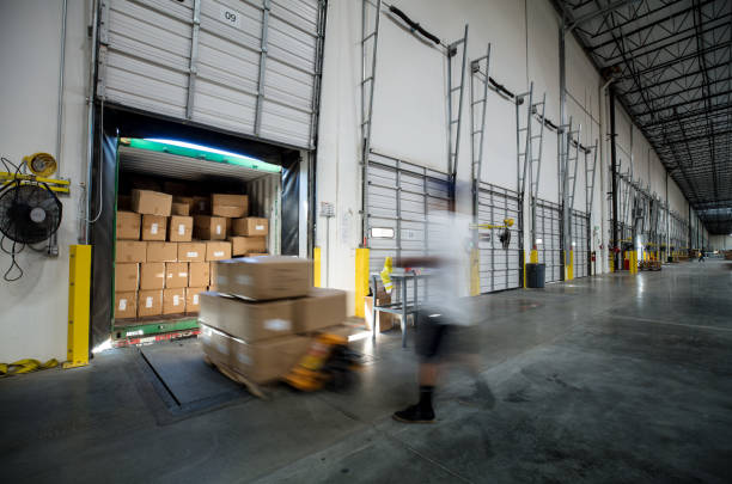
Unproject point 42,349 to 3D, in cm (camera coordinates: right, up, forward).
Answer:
(-316, -105, 319)

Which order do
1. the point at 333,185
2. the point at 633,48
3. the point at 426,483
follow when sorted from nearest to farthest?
the point at 426,483 < the point at 333,185 < the point at 633,48

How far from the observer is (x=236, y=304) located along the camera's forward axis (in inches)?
109

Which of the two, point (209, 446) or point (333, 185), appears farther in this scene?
point (333, 185)

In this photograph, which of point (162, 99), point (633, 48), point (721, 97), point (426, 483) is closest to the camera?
point (426, 483)

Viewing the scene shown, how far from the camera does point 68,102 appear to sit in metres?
3.37

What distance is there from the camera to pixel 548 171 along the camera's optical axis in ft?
40.5

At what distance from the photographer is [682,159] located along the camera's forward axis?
100.0ft

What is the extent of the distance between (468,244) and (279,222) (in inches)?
141

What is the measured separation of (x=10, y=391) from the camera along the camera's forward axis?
8.80 feet

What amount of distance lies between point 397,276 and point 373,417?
7.14 feet

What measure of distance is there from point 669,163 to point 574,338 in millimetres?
39157

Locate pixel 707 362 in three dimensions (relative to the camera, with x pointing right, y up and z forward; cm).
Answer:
(355, -126, 339)

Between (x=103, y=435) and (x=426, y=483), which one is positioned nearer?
(x=426, y=483)

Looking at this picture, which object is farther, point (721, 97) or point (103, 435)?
point (721, 97)

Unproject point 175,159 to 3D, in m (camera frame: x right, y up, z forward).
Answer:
(-2.85, 1.23, 4.87)

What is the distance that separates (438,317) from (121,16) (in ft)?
14.8

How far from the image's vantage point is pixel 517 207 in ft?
34.6

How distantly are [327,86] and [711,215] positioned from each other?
262 ft

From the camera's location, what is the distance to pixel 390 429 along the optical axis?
2.12 meters

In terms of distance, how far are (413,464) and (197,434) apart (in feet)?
4.48

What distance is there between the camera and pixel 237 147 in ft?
15.2

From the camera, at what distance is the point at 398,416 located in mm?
2262
